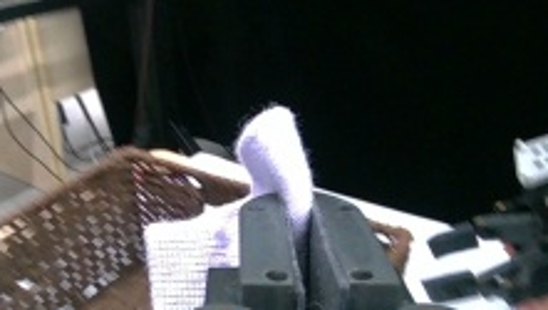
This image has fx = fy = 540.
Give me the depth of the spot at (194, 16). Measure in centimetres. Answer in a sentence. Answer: The depth of the spot at (194, 16) is 167.0 cm.
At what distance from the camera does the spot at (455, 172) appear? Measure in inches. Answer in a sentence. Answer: The z-distance from the camera to the spot at (455, 172) is 53.3 in.
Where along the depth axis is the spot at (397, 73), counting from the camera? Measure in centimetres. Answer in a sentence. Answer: Seen from the camera, the spot at (397, 73) lies at a depth of 136.7 cm.
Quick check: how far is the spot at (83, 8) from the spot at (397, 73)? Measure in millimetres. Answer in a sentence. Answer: The distance of the spot at (83, 8) from the spot at (397, 73) is about 918 mm.
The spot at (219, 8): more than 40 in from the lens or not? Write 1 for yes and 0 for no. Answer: 1
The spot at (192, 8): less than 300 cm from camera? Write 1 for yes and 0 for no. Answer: 1
